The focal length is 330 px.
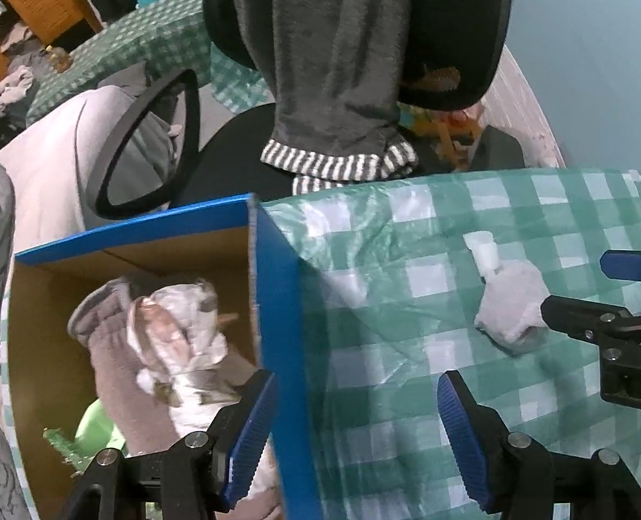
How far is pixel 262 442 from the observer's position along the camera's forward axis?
0.091 m

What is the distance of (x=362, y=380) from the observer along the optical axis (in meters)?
0.226

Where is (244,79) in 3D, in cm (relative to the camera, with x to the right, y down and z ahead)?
(-34.0, -77.8, 122.2)

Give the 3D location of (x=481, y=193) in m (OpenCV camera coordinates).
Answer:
(0.135, -0.060, 0.251)

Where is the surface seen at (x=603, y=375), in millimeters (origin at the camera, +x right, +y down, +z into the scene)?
(95, 37, 74)

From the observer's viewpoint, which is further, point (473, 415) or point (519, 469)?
point (473, 415)

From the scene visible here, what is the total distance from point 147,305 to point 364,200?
18.1cm

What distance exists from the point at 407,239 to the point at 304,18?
1.222 feet

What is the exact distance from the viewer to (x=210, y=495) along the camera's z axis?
0.061 meters

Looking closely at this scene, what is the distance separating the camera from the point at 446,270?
0.239m

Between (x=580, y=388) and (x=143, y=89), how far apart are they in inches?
59.68

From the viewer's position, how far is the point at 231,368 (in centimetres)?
19.4

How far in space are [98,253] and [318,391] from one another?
191mm

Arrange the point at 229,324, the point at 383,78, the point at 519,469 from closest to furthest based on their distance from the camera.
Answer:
1. the point at 519,469
2. the point at 229,324
3. the point at 383,78

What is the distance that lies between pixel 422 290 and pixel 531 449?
0.182 meters

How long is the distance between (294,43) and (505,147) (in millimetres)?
340

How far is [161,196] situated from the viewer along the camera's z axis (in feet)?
1.813

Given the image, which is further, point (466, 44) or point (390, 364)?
point (466, 44)

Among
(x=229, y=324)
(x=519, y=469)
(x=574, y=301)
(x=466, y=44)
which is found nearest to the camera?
(x=519, y=469)

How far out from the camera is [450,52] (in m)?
0.344

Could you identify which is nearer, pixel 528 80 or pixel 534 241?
pixel 534 241

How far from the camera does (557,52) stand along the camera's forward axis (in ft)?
1.490

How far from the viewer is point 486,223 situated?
245 mm
